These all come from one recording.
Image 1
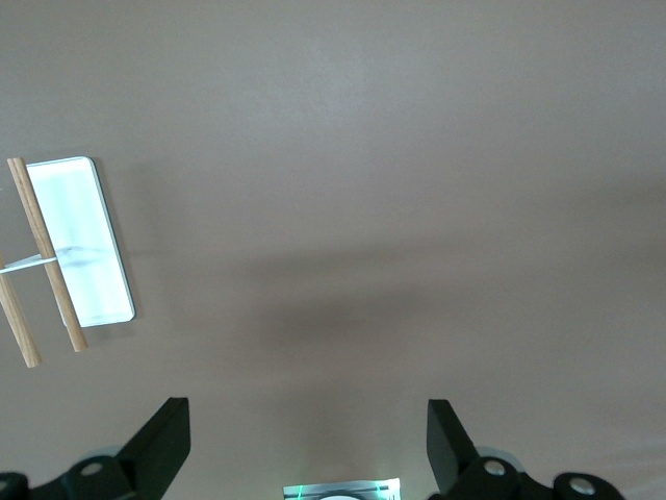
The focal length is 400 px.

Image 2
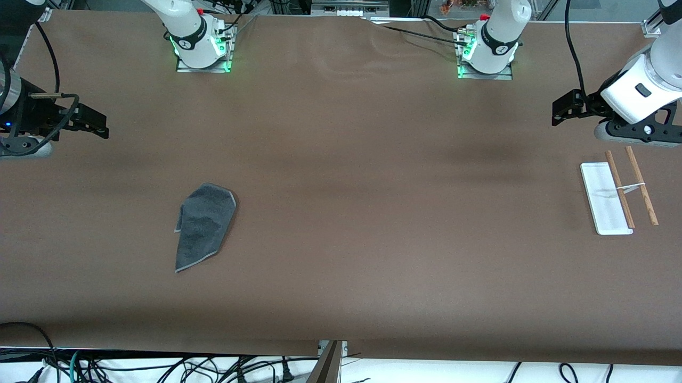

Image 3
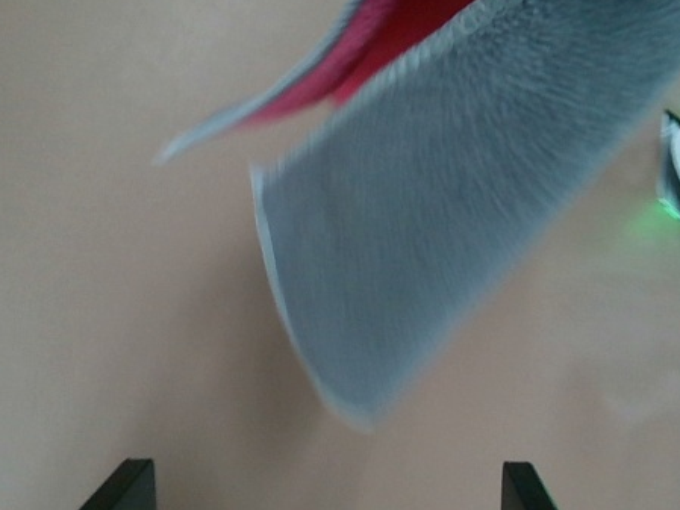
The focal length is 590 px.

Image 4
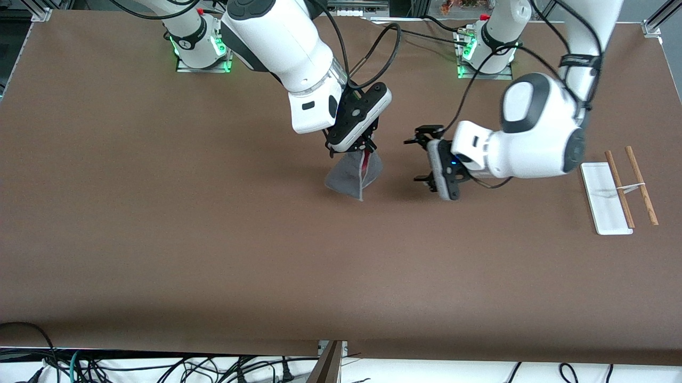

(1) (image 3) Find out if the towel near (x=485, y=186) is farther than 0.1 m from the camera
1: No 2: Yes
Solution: 2
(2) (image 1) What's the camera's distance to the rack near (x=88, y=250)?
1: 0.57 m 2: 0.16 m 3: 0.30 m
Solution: 1
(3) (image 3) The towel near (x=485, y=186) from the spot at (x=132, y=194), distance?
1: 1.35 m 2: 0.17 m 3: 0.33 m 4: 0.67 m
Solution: 3
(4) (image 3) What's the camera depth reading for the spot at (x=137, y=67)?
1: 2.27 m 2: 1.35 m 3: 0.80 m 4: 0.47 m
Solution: 4
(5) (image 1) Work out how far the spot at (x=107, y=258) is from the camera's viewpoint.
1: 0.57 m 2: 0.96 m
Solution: 1
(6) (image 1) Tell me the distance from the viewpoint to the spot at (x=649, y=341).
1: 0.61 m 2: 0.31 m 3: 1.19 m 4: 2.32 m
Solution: 1
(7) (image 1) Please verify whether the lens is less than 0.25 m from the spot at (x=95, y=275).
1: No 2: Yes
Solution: 1
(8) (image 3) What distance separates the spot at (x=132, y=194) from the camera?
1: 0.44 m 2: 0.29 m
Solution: 1
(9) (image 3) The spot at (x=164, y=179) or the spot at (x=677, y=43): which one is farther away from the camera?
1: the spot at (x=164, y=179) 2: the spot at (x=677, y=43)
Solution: 1
